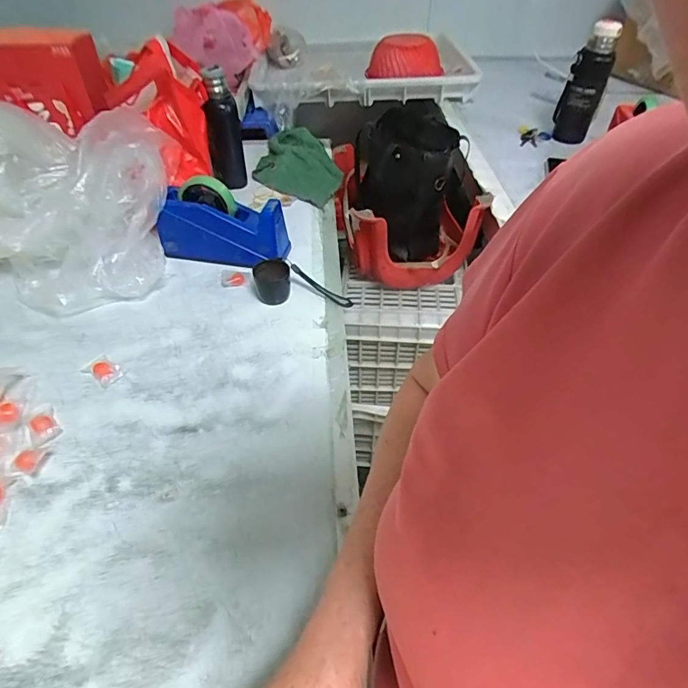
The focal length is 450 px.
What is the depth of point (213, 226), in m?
0.693
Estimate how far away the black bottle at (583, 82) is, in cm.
98.0
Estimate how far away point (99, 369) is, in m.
0.571
